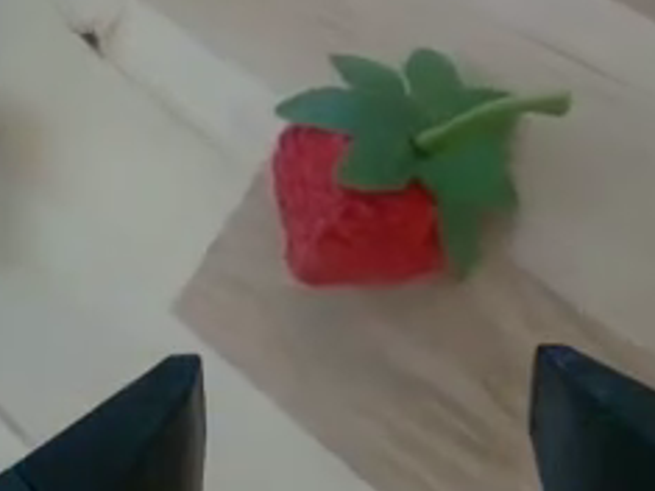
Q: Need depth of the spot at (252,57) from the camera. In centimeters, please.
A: 17.2 centimeters.
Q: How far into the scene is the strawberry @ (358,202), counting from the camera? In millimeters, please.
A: It's roughly 133 millimeters from the lens.
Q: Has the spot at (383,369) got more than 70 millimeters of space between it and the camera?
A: yes
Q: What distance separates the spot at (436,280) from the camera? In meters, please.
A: Its depth is about 0.157 meters.
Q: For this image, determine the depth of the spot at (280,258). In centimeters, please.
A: Its depth is about 16.8 centimeters.
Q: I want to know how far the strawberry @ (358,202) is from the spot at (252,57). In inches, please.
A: 2.1 inches
